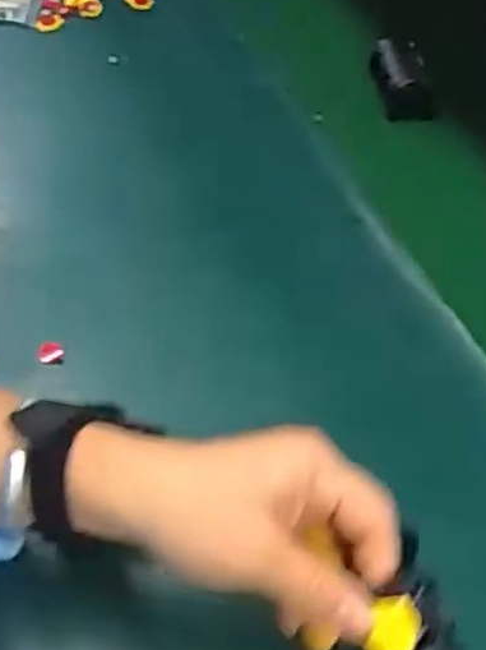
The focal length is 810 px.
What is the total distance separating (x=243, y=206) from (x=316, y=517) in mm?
301

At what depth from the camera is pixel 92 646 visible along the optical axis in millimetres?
424

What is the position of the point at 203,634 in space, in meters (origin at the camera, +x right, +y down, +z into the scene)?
(-0.022, 0.167, 0.441)

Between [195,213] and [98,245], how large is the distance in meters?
0.076

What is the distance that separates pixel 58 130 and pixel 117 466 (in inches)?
16.56

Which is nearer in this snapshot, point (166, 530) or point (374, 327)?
point (166, 530)

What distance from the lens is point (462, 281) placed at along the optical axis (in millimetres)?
652

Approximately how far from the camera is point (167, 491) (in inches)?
13.34

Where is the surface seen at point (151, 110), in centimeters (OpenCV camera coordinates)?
(-8.1, -18.8, 70.2)

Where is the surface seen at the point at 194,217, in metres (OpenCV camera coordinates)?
(-0.037, -0.080, 0.604)

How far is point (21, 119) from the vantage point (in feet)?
2.257

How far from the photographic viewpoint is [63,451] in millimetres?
342

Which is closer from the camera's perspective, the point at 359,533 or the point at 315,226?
the point at 359,533

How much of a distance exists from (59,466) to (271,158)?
371 millimetres

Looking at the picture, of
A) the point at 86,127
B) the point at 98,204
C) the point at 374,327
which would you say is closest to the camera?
the point at 374,327

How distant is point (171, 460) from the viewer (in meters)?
0.347

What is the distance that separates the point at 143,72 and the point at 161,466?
19.33 inches

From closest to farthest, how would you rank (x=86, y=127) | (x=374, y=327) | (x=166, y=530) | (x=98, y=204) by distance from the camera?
(x=166, y=530), (x=374, y=327), (x=98, y=204), (x=86, y=127)

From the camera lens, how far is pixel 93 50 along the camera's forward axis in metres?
0.743

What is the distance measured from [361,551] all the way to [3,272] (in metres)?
0.343

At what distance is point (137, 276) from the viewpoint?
578 mm

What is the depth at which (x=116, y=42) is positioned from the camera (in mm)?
747

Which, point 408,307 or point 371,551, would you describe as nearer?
point 371,551
